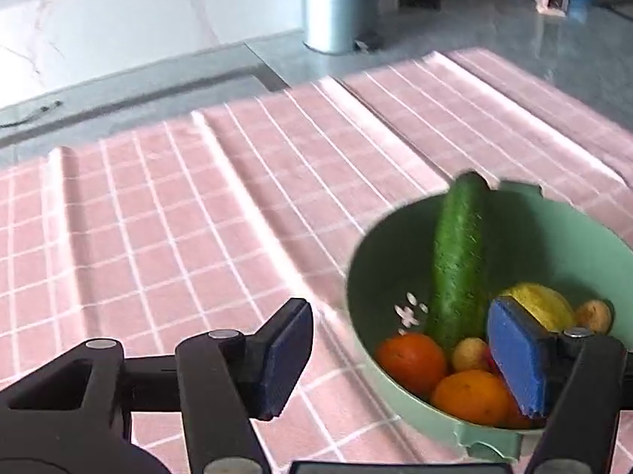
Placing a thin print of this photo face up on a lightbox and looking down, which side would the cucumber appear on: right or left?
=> Right
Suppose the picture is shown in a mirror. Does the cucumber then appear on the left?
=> Yes
